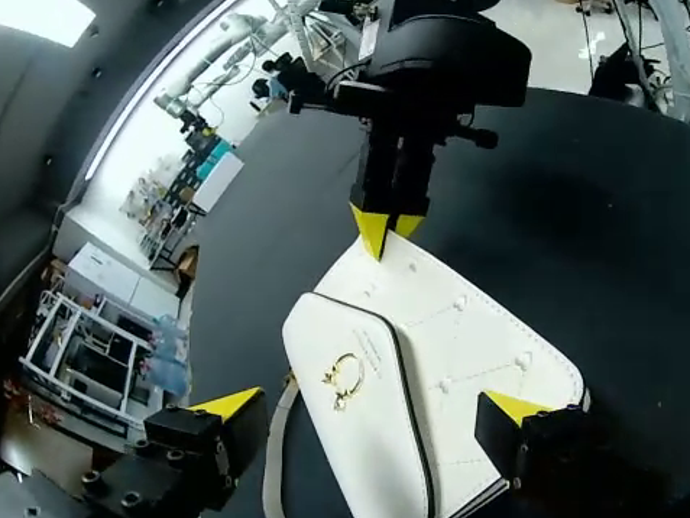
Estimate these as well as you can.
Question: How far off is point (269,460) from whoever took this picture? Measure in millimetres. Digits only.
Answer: 252

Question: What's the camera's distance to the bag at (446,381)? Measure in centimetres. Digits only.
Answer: 13.1

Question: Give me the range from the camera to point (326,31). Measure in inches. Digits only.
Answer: 165.9

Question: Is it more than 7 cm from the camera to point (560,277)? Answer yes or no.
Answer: yes

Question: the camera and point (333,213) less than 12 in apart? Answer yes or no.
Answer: no

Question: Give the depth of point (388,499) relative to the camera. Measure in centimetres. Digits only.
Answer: 11.1

